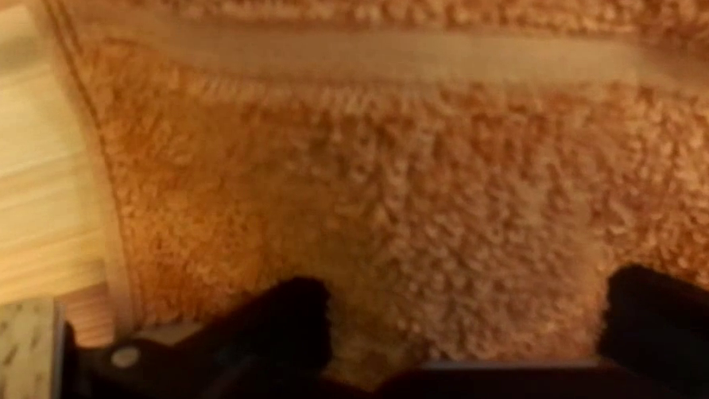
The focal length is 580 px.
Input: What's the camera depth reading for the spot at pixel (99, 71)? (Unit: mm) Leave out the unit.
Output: 108
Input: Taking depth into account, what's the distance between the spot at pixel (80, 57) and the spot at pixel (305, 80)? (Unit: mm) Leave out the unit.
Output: 43
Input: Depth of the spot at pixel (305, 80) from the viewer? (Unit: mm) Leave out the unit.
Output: 106
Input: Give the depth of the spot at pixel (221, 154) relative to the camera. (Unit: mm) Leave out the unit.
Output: 114
